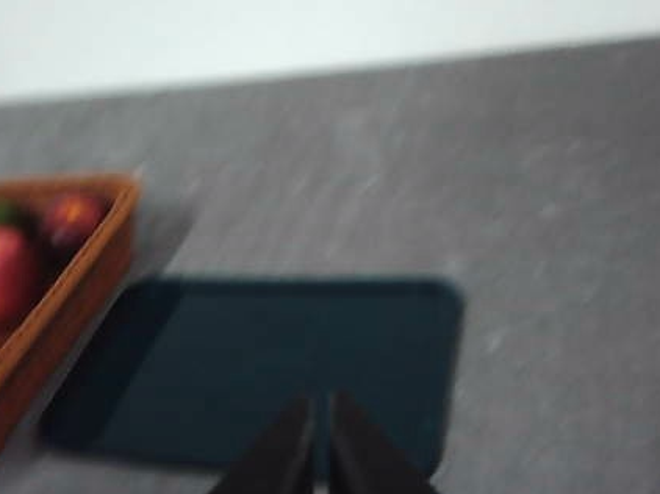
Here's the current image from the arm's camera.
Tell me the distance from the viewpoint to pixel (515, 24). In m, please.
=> 0.713 m.
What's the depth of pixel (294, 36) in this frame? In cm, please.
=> 78.4 cm.
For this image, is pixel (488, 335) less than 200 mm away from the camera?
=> No.
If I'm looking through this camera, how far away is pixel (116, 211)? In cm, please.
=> 54.9 cm.
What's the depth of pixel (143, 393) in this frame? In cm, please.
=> 47.3 cm.
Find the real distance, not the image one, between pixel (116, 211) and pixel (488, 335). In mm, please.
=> 298 mm.
